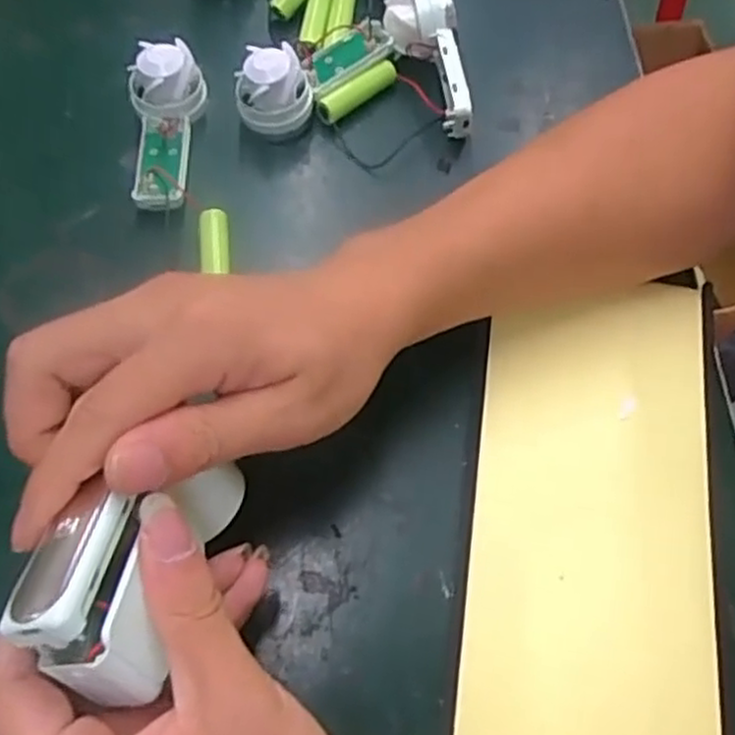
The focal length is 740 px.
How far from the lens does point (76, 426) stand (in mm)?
222

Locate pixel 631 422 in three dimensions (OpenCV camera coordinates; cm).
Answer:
(12.1, 2.5, 33.8)

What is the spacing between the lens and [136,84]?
39.0cm

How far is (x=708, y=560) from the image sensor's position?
30.9 cm

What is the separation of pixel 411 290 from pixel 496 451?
0.309 ft

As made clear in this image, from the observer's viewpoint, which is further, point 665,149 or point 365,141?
point 365,141

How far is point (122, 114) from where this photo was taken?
402 mm

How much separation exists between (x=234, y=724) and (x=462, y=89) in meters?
0.320

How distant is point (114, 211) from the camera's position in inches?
14.96

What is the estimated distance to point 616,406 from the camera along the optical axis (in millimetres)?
340

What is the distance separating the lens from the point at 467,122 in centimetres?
40.0

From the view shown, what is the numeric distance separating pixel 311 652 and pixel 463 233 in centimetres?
17.6

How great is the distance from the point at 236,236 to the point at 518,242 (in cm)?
15.1

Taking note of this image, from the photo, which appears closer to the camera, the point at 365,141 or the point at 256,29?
the point at 365,141

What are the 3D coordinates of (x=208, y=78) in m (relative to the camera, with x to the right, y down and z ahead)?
(-0.090, -0.164, 0.419)

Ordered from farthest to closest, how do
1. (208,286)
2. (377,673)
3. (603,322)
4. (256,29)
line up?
(256,29)
(603,322)
(377,673)
(208,286)

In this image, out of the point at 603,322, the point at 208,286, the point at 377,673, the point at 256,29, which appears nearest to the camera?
the point at 208,286

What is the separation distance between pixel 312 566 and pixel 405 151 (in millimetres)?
226

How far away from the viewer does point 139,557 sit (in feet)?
0.723

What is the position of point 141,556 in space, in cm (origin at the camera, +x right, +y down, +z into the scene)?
(-6.7, 5.6, 22.0)

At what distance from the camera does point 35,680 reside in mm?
209

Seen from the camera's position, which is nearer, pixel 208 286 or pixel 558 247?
pixel 208 286

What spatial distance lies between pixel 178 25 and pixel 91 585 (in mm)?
355
